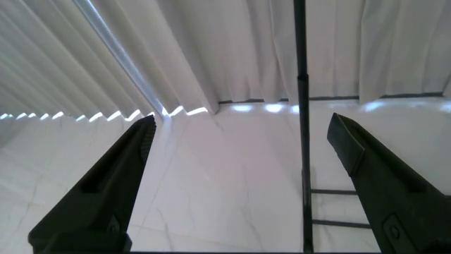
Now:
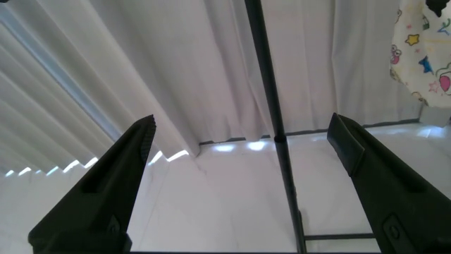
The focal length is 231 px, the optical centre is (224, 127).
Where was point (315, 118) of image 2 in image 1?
[335, 85]
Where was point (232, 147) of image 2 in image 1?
[250, 107]
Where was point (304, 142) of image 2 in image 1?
[320, 108]
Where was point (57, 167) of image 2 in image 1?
[84, 116]
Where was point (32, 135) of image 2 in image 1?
[64, 82]
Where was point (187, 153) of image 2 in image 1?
[206, 110]
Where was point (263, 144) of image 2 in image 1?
[280, 107]
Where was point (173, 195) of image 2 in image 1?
[191, 146]
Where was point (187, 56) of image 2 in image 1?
[216, 10]
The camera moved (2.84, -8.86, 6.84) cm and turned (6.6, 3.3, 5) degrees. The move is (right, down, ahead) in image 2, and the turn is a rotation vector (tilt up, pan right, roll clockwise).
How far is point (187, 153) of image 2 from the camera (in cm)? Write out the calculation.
Same point in image 1: (206, 110)
Lens distortion: small
Without the rotation = (206, 110) rotated by (-6.6, -3.3, -5) degrees = (192, 139)
Disparity in y = 139 - 153 = -14 px
Pixels from centre = 139 - 127 = 12 px
Depth = (focal length * move down - pixels from centre * move ahead) / disparity = (231 * (-8.86) - 12 * 6.84) / (-14) = (-2046.66 - 82.08) / (-14) = -2128.74 / (-14) = 152.1 cm
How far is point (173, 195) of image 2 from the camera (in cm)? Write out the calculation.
Same point in image 1: (191, 146)
Lens distortion: small
Without the rotation = (191, 146) rotated by (-6.6, -3.3, -5) degrees = (180, 177)
Disparity in y = 177 - 195 = -18 px
Pixels from centre = 177 - 127 = 50 px
Depth = (focal length * move down - pixels from centre * move ahead) / disparity = (231 * (-8.86) - 50 * 6.84) / (-18) = (-2046.66 - 342) / (-18) = -2388.66 / (-18) = 132.7 cm
